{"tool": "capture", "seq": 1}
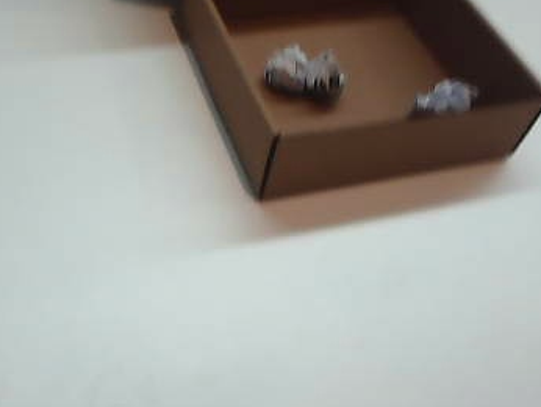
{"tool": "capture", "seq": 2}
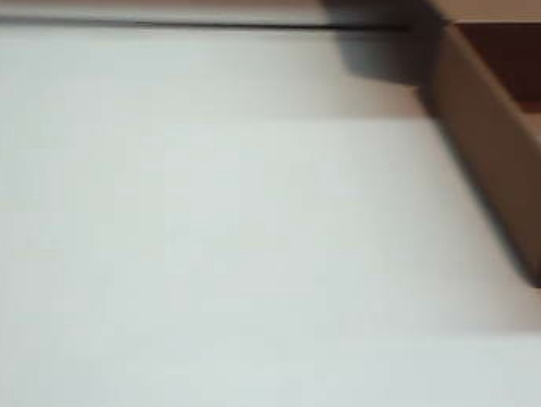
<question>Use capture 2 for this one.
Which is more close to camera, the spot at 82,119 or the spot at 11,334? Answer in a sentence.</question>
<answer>It looks like the spot at 11,334 is nearer.</answer>
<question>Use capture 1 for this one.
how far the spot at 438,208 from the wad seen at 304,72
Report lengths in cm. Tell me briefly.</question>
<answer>About 13.7 cm, straight-line.</answer>
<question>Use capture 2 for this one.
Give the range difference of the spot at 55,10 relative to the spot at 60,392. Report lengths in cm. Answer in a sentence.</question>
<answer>It's 29.2 cm farther away.</answer>
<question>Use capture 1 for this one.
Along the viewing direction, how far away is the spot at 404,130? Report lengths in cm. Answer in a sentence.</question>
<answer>I'd estimate 46.7 cm.</answer>
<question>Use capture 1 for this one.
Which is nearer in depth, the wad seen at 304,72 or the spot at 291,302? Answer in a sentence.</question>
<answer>The spot at 291,302 is in front.</answer>
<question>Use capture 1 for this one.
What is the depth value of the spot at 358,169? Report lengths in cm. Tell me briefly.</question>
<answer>48.5 cm from the camera.</answer>
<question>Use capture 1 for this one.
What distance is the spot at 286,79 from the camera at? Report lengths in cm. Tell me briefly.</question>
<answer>52.7 cm.</answer>
